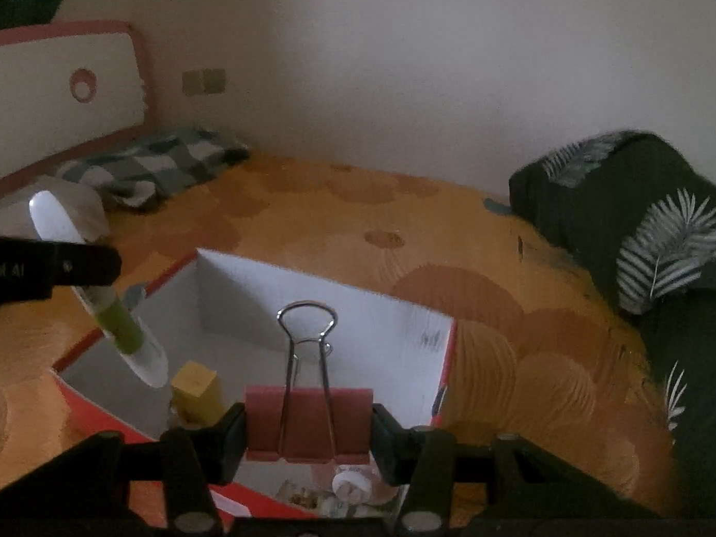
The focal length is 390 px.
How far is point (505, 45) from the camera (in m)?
0.759
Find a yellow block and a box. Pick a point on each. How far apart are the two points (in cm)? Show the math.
Yellow block: at (195, 385), depth: about 29.8 cm
Box: at (213, 308), depth: about 43.3 cm
Gap in the image plane: about 6.9 cm
Depth gap = 43.3 - 29.8 = 13.5 cm
Total distance = sqrt(gap in the image plane^2 + depth gap^2) = sqrt(6.9^2 + 13.5^2) = 15.2 cm
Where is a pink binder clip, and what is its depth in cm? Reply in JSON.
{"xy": [316, 425], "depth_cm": 12.8}
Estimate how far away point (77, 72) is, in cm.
81.5
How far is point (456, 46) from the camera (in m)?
0.815
